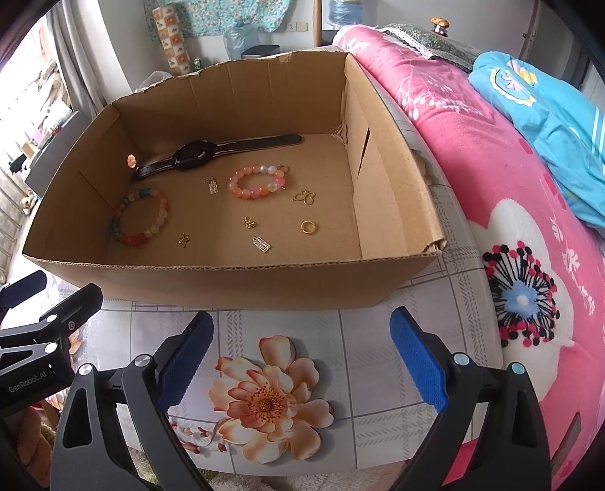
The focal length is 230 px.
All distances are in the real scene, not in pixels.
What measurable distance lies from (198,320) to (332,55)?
25.1 cm

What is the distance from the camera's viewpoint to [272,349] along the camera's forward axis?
0.557 feet

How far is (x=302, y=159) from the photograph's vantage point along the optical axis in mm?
249

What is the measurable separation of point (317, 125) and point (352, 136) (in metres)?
0.071

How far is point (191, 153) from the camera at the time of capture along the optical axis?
24.7 centimetres

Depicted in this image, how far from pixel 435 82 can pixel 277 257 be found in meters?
0.457

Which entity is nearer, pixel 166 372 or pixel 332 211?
pixel 166 372

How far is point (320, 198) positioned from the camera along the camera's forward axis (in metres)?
0.224

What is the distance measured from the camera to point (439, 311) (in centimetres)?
16.1

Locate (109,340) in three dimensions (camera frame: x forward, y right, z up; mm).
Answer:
(168, -199, -95)

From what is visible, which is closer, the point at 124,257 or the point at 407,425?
the point at 407,425

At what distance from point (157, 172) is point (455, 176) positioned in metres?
0.380

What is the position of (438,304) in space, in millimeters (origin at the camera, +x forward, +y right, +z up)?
(163, 114, -45)

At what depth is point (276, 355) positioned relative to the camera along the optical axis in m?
0.167

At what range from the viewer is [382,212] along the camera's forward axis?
0.451ft

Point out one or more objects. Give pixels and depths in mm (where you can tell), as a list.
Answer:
- blue blanket (548, 113)
- pink flowered bed (491, 189): 191 mm
- small pink-orange bead bracelet (257, 183)
- open cardboard box (234, 287)
- large multicoloured bead bracelet (140, 223)
- gold ring (309, 227)

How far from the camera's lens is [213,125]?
0.246 metres

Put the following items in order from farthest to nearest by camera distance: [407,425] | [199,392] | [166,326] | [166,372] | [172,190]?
[172,190] > [166,326] > [199,392] > [407,425] > [166,372]
